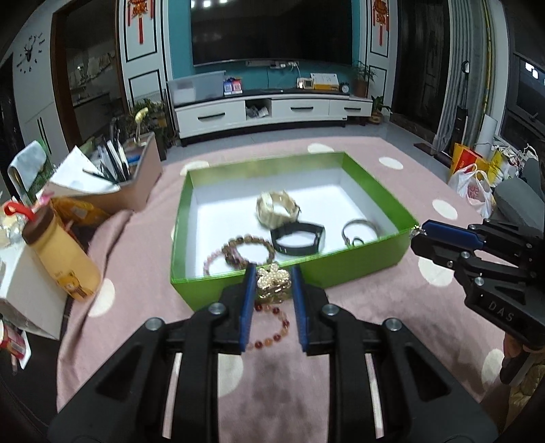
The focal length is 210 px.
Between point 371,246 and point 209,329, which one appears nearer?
point 209,329

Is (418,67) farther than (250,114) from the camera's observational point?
Yes

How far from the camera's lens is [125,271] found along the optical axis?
0.811 ft

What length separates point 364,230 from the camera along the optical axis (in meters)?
0.301

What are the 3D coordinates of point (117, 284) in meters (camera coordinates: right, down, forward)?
(-0.222, 0.098, 0.228)

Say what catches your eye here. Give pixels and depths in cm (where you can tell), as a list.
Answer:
- TV cabinet [273, 109]: 172.2 cm
- red bead bracelet [273, 329]
- black band [298, 237]
- gold watch [278, 208]
- yellow bottle [62, 254]
- silver bangle [359, 230]

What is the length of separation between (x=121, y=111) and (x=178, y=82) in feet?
7.600

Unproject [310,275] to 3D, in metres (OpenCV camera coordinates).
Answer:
(0.038, 0.059, 0.200)

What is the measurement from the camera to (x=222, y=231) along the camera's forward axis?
308 millimetres

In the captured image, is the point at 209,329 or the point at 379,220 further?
the point at 379,220

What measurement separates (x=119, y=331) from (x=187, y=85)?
5.830 feet

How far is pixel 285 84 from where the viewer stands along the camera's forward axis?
6.136ft

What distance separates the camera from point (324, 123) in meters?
2.005

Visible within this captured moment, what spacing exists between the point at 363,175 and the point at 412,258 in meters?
0.153

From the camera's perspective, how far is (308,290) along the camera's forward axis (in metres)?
0.091

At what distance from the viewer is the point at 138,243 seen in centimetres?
29.0

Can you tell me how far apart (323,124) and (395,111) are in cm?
138.0

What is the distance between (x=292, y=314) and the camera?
0.696 ft
